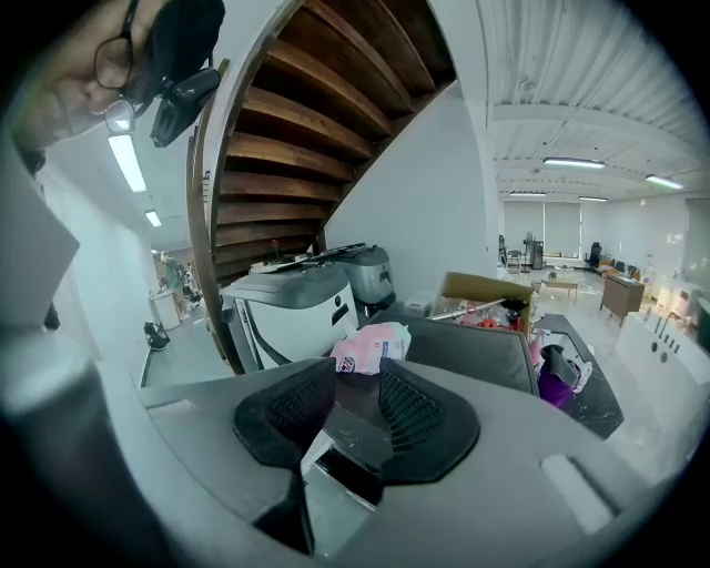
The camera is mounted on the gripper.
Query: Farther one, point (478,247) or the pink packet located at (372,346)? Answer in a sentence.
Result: Point (478,247) is further away.
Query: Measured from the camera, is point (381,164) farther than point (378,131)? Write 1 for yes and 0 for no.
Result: 1
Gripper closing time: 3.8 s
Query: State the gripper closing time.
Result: The gripper closing time is 3.8 s.
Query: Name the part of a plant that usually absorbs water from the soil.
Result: The roots
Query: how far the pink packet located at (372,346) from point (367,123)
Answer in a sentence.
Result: It's about 149 cm.
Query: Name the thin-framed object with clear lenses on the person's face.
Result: It is a pair of glasses.
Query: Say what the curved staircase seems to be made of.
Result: The staircase seems to be made of dark brown wood.
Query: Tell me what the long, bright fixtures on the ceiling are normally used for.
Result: They are normally used to light up the room.
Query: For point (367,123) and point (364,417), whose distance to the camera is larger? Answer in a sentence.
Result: It's point (367,123).
